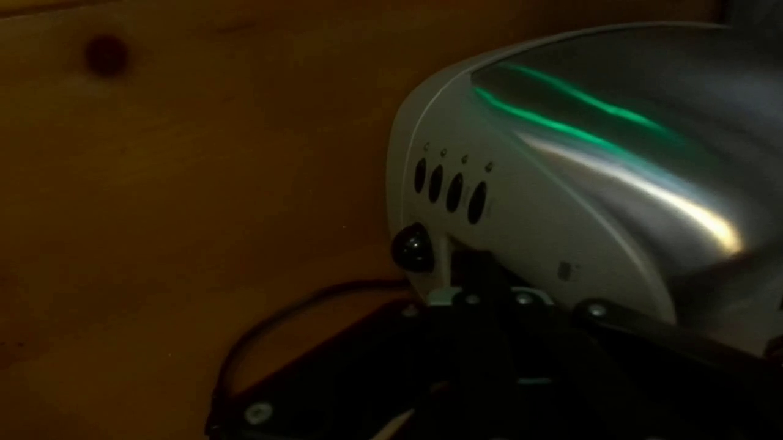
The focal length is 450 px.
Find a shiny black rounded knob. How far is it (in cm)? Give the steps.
Pixel: (411, 245)
Edges: (408, 226), (415, 271)
Size in the image = √((415 - 408)² + (271 - 226)²) = 46 px
Real size ≈ 2.2 cm
Depth = focal length · real size / size in the image = 450 · 2.2 / 46 = 21.5 cm
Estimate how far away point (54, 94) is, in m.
0.20
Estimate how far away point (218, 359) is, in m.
0.28
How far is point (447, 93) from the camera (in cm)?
21.3
